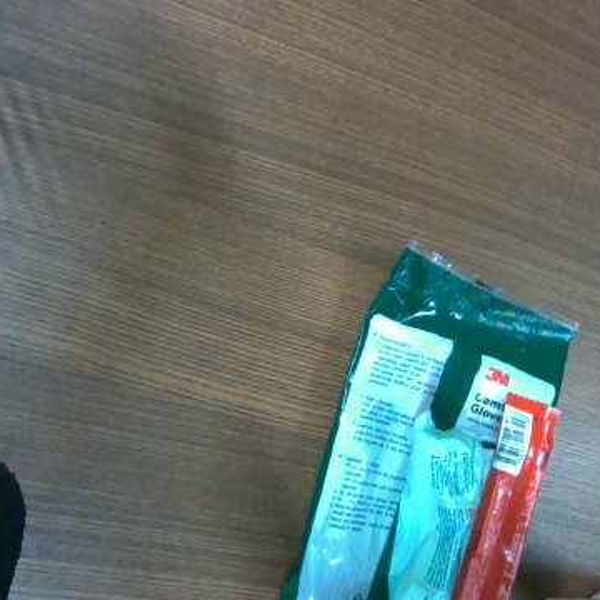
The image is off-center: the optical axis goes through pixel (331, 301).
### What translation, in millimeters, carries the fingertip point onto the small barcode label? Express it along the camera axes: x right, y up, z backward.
97, -35, -183

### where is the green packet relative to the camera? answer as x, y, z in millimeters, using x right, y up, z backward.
72, -27, -313

